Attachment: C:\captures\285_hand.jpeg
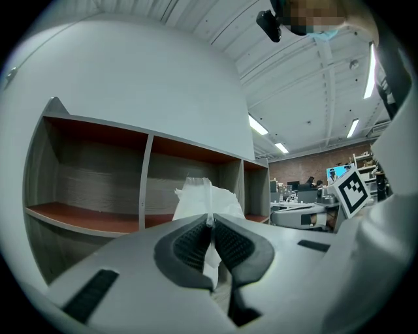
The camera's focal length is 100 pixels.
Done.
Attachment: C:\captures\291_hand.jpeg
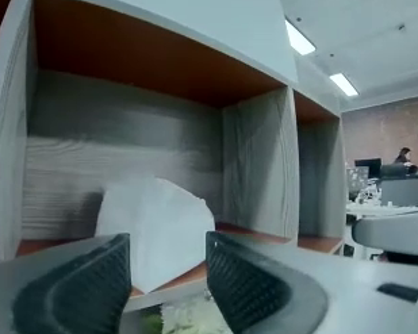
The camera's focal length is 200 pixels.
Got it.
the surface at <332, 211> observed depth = 0.43 metres
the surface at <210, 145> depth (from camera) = 0.33 metres
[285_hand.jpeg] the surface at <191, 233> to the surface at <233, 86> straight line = 0.99 metres
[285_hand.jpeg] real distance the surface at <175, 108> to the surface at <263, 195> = 0.58 metres
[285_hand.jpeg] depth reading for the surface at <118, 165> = 0.22 metres
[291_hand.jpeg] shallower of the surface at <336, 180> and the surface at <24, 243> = the surface at <24, 243>
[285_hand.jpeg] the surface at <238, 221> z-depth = 0.09 metres
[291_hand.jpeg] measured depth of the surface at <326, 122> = 0.44 metres
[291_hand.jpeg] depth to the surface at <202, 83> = 0.24 metres
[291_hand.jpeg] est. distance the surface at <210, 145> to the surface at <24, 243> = 0.28 metres
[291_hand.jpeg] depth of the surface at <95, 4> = 0.09 metres
